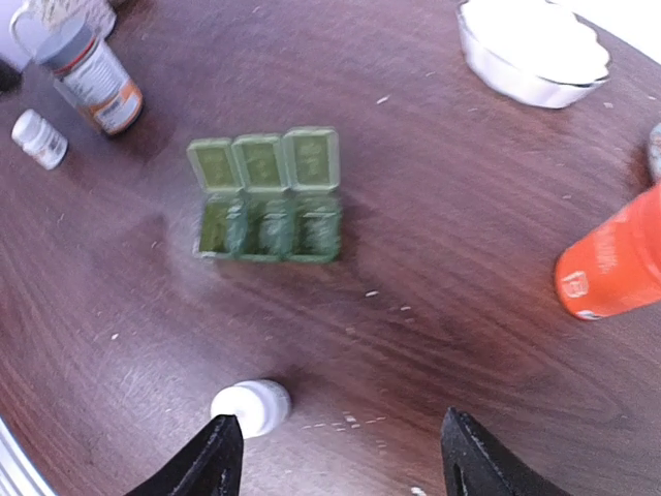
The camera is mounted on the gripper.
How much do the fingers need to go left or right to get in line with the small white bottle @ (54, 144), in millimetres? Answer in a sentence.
Compared with the fingertips, the small white bottle @ (54, 144) sits off to the side by 279 millimeters left.

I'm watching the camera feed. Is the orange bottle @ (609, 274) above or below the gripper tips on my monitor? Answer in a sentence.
In the photo, the orange bottle @ (609, 274) is above the gripper tips.

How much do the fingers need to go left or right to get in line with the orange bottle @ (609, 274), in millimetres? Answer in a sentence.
Compared with the fingertips, the orange bottle @ (609, 274) sits off to the side by 139 millimeters right.

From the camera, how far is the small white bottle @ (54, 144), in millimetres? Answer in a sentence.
Along the camera's viewing axis, the small white bottle @ (54, 144) is 257 millimeters out.

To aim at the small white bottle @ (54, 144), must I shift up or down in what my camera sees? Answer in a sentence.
The gripper, to aim squarely at the small white bottle @ (54, 144), must move in the image up.

